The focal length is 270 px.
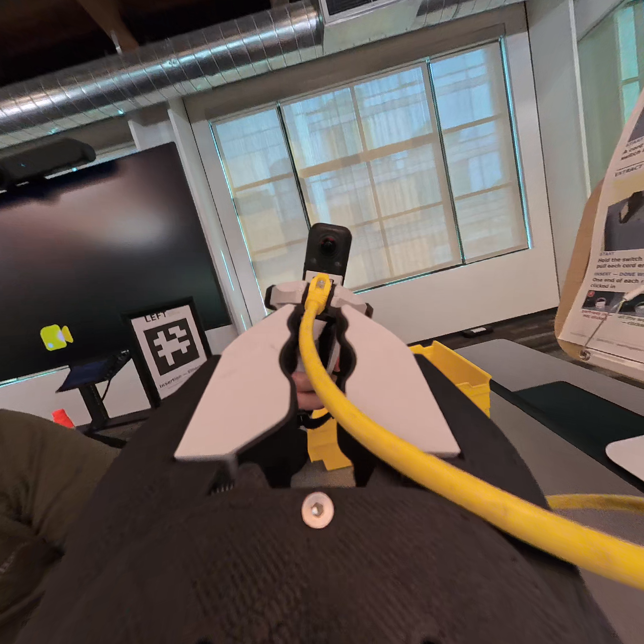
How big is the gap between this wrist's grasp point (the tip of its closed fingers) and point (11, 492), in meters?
0.399

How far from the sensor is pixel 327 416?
0.823ft

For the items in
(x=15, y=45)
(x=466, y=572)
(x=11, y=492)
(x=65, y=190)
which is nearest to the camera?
(x=466, y=572)

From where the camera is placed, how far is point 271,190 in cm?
285.9

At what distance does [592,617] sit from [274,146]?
335.7 centimetres

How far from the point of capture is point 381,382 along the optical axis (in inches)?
3.28

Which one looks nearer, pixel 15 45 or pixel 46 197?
pixel 46 197

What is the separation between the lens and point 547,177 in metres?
2.740

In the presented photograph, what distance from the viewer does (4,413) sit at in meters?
0.319

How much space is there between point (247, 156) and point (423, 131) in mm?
1835

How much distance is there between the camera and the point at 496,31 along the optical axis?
8.366 ft

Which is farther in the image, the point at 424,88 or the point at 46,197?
the point at 424,88

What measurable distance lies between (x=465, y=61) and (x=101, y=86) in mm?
3217

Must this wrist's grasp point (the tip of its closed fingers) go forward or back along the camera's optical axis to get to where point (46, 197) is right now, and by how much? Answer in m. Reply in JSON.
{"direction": "forward", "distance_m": 1.250}

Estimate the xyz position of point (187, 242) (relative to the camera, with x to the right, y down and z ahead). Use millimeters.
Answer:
(-714, -425, 1435)

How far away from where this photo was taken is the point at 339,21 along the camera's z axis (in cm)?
181.3

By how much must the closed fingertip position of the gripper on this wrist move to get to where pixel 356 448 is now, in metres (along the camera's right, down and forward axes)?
(0.011, 0.041, -0.072)

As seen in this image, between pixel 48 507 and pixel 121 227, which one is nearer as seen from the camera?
pixel 48 507

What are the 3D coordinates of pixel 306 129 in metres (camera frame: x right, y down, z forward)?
(-0.163, -1.967, 2.768)

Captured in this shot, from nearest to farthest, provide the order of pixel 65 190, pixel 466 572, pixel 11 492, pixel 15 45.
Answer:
1. pixel 466 572
2. pixel 11 492
3. pixel 65 190
4. pixel 15 45

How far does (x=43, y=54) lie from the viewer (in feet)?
7.396

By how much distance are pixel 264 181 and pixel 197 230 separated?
68.20 inches

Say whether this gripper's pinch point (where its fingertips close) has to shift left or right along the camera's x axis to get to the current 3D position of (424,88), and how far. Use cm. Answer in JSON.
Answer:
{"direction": "right", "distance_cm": 103.0}

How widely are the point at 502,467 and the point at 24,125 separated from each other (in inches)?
133.82

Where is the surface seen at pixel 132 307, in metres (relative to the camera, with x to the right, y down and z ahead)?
(-1.048, -0.079, 1.493)

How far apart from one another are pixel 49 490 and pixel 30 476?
0.97 inches

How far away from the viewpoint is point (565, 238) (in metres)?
2.729
